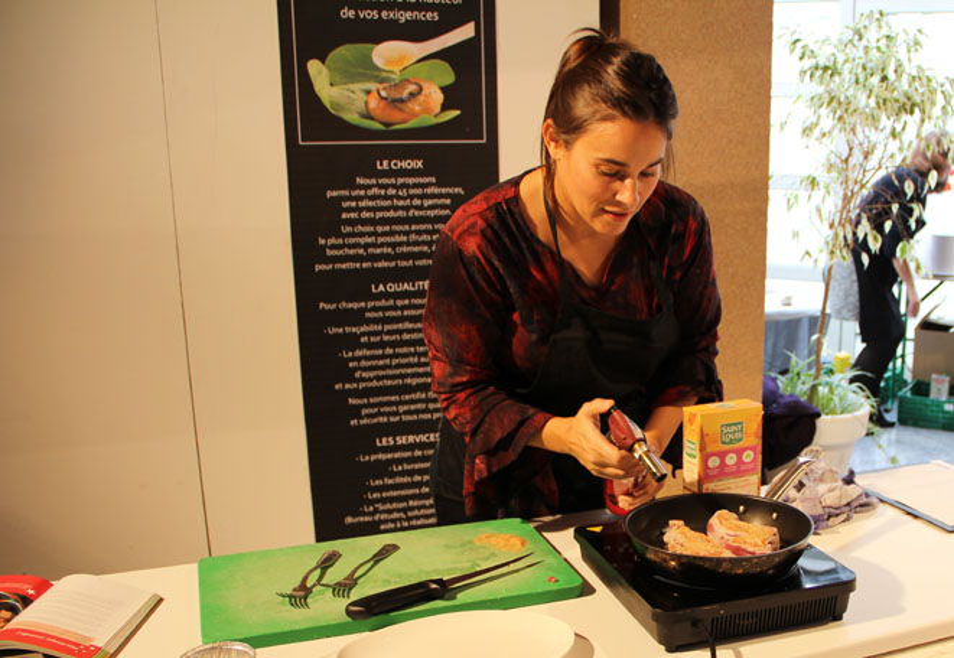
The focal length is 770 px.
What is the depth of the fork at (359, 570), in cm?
124.1
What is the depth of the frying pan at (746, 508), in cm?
116.6
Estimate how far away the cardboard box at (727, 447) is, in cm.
129.7
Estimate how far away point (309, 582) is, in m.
1.224
